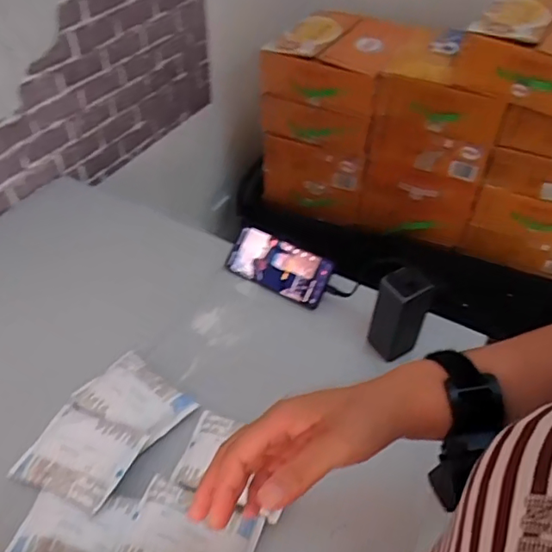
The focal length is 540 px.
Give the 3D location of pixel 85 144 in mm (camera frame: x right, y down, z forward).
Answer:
(-373, -259, 1064)

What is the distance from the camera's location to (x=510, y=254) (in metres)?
1.32

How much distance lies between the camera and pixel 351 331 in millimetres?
781

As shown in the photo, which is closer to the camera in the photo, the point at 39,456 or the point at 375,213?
the point at 39,456

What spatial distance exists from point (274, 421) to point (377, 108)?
97.7 centimetres

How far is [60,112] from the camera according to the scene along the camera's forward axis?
982 millimetres

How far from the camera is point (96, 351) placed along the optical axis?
1.21 metres

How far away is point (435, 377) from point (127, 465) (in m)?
0.38

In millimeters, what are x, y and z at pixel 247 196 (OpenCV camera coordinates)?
(-79, -221, 1508)

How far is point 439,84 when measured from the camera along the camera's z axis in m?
1.11

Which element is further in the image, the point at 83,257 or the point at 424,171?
the point at 424,171

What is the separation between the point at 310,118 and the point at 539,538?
1.17m

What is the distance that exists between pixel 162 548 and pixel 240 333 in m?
0.30

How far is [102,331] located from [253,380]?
0.58 meters

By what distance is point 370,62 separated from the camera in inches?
45.77

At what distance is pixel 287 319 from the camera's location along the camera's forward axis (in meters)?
0.80

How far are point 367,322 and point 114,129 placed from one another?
686mm

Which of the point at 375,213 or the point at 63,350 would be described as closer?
the point at 63,350

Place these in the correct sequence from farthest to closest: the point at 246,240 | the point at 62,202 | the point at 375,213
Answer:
the point at 375,213 → the point at 62,202 → the point at 246,240

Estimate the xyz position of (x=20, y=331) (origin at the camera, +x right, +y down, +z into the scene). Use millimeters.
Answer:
(-543, 117, 1158)

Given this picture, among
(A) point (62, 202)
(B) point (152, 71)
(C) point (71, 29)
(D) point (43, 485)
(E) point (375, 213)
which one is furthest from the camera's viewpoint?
(E) point (375, 213)

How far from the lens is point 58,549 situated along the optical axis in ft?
1.78

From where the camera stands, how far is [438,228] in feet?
4.46
